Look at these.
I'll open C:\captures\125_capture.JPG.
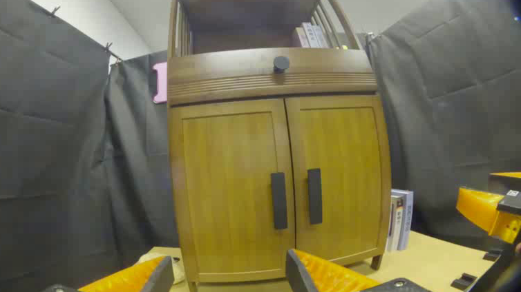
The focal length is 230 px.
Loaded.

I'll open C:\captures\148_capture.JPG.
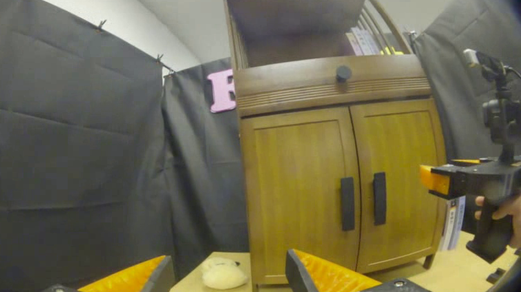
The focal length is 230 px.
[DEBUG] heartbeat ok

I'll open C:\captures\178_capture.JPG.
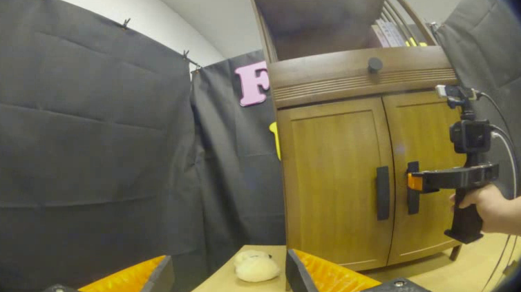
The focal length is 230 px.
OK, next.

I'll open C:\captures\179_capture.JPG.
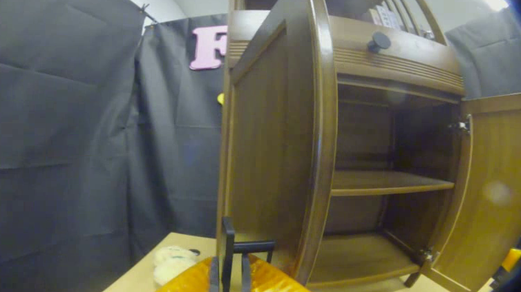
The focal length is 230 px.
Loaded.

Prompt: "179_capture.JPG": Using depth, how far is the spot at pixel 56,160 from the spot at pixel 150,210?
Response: Roughly 19.7 in.

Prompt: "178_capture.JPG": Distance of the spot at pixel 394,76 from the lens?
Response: 17.6 in from the camera.

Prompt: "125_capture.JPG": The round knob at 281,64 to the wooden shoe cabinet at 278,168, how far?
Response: roughly 10.9 in

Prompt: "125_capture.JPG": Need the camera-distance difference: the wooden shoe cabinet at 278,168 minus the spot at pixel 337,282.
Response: Around 16.1 in deeper.

